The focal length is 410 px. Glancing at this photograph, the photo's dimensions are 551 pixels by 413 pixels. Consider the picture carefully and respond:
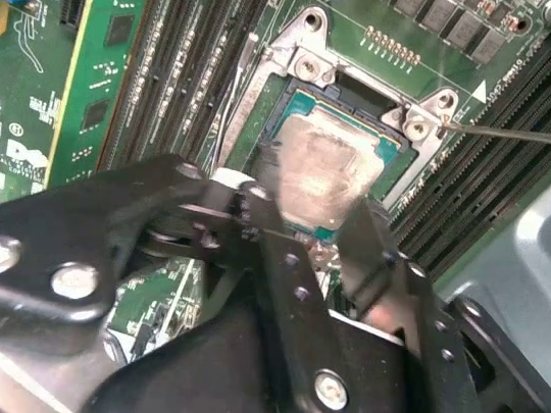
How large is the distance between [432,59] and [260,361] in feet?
0.389

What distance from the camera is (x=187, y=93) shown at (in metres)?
0.147

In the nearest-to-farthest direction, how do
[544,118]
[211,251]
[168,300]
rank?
[211,251], [544,118], [168,300]

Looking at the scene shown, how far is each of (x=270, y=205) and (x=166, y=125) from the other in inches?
2.51

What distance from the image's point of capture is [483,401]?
95mm

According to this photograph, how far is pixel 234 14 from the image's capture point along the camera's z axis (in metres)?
0.132

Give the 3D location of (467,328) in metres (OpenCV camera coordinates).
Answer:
(0.051, 0.032, 0.104)

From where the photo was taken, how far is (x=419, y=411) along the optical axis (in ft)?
0.228

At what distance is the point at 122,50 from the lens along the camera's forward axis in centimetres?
13.2

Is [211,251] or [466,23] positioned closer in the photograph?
[211,251]

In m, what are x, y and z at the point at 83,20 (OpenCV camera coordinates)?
(-0.049, -0.047, 0.105)

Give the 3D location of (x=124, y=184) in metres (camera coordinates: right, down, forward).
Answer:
(-0.033, -0.005, 0.090)

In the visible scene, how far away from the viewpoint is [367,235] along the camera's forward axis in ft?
0.460

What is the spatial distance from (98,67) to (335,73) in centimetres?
7.6

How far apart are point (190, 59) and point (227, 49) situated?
0.043 ft

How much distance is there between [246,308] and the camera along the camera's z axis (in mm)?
77

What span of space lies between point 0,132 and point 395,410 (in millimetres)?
170

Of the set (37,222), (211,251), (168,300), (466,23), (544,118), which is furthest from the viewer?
(168,300)

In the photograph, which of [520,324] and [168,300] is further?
[168,300]

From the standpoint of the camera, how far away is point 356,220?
155mm

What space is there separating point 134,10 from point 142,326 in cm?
16.2

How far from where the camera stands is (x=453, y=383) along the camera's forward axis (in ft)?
0.247

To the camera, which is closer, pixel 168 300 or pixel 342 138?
pixel 342 138
